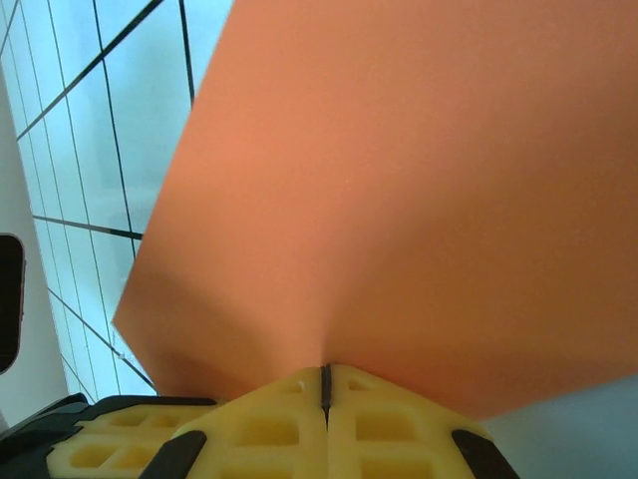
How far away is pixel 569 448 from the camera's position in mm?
71

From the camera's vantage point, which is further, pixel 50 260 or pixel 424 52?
pixel 50 260

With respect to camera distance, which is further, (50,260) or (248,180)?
(50,260)

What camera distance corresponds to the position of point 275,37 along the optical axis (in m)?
0.10

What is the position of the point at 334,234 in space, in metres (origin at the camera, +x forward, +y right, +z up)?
(0.092, 0.004, 0.002)

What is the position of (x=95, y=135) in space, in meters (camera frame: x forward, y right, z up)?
(0.249, -0.143, 0.069)

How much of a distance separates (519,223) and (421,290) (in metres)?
0.02

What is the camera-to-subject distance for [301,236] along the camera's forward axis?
0.10 metres

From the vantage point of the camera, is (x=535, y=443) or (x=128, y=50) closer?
(x=535, y=443)

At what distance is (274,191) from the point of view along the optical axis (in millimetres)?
104

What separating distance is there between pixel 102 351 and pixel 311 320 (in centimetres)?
32.6

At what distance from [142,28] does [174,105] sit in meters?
0.04

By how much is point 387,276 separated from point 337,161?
1.11 inches

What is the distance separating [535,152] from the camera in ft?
0.20

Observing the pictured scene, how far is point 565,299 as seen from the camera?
6.3 centimetres

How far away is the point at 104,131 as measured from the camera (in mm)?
235

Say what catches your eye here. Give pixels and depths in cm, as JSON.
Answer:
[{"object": "paper", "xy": [420, 199], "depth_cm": 7.8}]

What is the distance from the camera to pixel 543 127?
61mm
